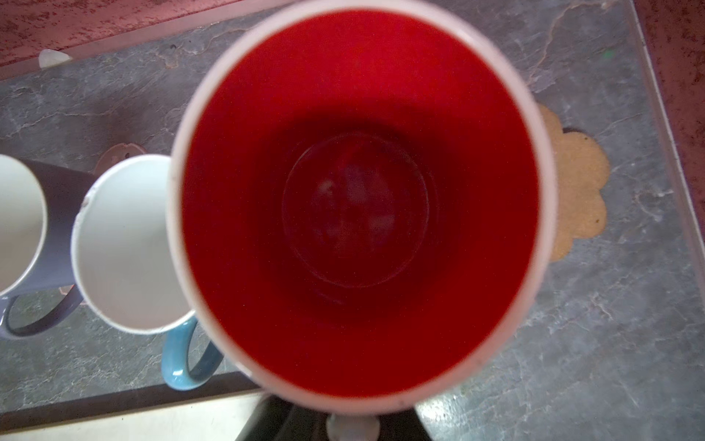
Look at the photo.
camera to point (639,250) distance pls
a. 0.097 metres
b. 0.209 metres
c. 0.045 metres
b. 0.209 metres
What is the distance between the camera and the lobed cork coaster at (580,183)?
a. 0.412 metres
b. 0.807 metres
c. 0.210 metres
c. 0.210 metres
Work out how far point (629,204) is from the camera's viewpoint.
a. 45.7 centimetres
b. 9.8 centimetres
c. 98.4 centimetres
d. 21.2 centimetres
d. 21.2 centimetres
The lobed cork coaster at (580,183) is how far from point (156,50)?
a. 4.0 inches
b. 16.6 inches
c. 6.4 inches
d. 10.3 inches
b. 16.6 inches
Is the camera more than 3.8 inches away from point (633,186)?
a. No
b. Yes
b. Yes
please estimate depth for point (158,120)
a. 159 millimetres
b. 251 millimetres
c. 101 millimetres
b. 251 millimetres
